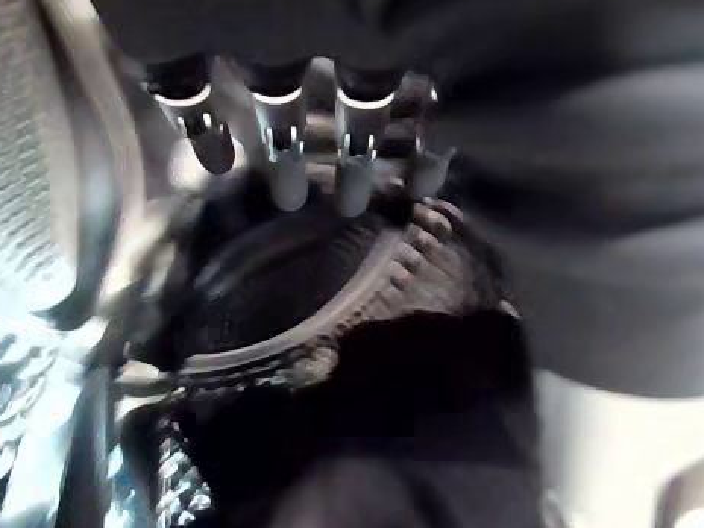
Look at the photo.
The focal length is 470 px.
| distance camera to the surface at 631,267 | 6.5 cm |
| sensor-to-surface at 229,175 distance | 27.3 cm |
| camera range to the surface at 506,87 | 6.7 cm |
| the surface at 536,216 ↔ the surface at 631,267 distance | 1.4 cm |
